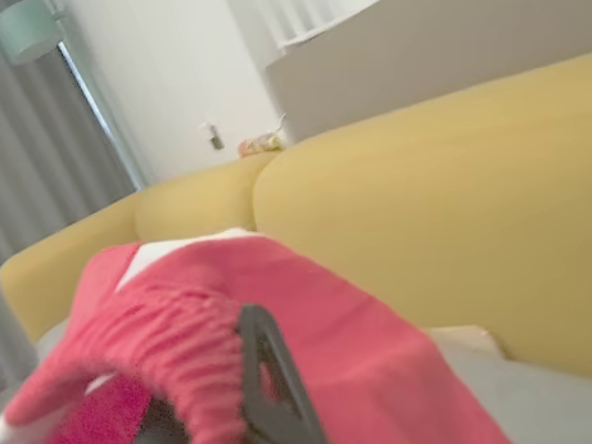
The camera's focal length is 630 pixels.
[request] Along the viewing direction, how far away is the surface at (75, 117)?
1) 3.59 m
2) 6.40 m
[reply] 1
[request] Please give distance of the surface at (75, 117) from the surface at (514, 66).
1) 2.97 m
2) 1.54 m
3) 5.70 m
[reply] 1
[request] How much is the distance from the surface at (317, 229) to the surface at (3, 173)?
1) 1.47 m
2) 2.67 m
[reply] 2
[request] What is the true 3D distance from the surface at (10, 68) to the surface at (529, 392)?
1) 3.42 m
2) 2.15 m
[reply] 1
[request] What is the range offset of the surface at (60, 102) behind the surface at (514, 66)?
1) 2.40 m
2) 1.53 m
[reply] 1
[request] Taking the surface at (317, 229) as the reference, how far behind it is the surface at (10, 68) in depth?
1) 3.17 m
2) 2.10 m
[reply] 2
